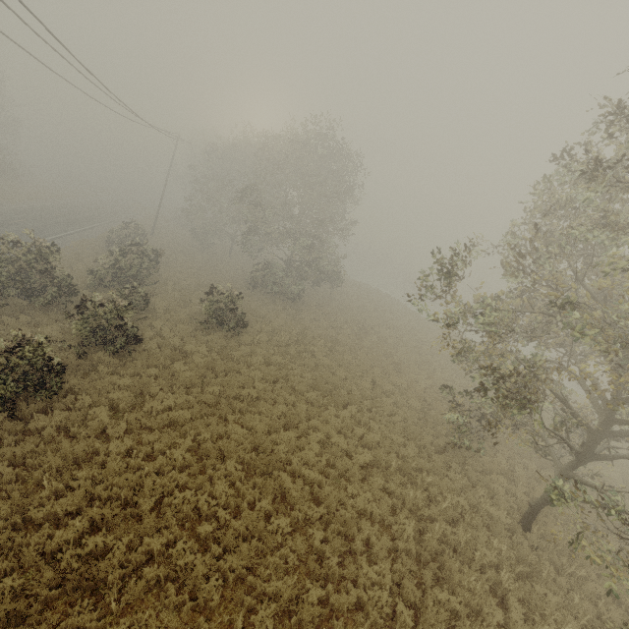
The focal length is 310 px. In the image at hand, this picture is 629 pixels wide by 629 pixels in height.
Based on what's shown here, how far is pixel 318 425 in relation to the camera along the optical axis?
12617mm

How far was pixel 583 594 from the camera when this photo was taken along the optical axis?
27.9 feet

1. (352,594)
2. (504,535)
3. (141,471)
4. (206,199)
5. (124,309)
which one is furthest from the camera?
(206,199)

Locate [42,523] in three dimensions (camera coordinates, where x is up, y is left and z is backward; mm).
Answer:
(-4760, 6194, -7168)

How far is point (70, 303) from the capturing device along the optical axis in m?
16.5

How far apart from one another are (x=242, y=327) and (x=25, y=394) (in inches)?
410

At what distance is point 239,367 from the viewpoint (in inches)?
603

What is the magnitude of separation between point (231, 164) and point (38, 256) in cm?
2458

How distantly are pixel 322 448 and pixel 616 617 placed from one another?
8975 mm

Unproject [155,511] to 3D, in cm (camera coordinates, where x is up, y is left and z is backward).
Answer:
(-477, 384, -761)

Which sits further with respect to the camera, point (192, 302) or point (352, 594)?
point (192, 302)

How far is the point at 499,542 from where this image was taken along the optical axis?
9.44 metres

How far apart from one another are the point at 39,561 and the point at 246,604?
13.9 ft

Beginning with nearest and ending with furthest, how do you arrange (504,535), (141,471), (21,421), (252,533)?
(252,533)
(141,471)
(21,421)
(504,535)

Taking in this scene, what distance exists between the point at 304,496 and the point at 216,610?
3.34 m

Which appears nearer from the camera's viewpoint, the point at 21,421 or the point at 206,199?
the point at 21,421

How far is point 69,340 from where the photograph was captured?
13.5m

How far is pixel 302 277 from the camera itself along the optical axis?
1053 inches

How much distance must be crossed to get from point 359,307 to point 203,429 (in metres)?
24.9

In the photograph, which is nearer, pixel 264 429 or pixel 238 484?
pixel 238 484

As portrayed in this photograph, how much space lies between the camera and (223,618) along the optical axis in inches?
253

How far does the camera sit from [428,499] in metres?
11.1
